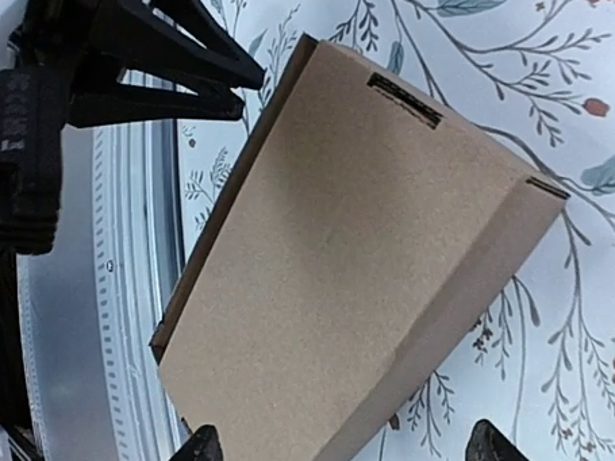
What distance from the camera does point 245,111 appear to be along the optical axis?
0.865ft

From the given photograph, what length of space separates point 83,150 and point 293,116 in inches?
15.64

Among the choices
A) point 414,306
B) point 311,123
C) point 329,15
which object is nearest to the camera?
point 414,306

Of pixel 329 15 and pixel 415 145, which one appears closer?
pixel 415 145

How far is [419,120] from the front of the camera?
0.408 feet

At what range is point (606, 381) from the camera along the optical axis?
0.127 metres

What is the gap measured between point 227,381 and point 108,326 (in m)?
0.257

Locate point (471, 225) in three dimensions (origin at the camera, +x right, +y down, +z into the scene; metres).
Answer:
(0.042, -0.001, 0.113)

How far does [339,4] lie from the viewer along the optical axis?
0.217 metres

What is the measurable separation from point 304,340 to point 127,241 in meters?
0.263

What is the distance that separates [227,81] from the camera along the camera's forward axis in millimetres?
184

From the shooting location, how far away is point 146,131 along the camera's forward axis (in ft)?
1.166

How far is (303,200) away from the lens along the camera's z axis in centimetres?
15.5

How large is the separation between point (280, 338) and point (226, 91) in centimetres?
11.3

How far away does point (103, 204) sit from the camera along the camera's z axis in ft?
1.338

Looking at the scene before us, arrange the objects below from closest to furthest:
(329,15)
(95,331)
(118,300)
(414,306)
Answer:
1. (414,306)
2. (329,15)
3. (118,300)
4. (95,331)

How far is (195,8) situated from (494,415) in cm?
20.8

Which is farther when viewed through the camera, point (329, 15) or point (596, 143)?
point (329, 15)

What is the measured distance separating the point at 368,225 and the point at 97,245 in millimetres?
356

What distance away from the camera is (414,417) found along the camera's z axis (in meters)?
0.179

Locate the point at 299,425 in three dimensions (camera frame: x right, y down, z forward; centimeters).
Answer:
(-0.4, 6.9, 15.3)

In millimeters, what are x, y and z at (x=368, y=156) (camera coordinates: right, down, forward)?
(18, -22, 137)
